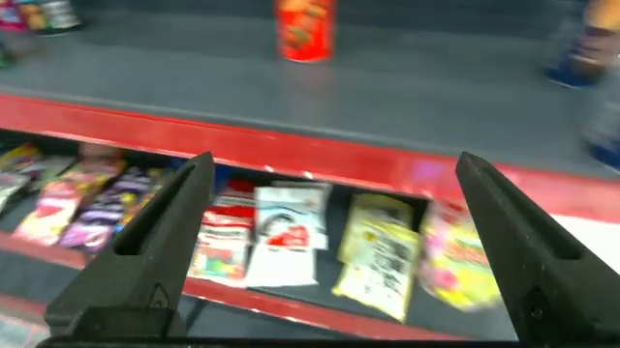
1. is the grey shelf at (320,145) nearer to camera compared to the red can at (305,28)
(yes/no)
Yes
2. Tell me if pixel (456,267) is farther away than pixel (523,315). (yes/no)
Yes
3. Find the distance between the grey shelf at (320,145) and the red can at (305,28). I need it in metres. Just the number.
0.179
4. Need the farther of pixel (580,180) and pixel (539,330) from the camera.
pixel (580,180)
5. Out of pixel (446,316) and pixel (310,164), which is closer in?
pixel (310,164)
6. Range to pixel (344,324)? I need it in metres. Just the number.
0.625
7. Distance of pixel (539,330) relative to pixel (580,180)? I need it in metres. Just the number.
0.256
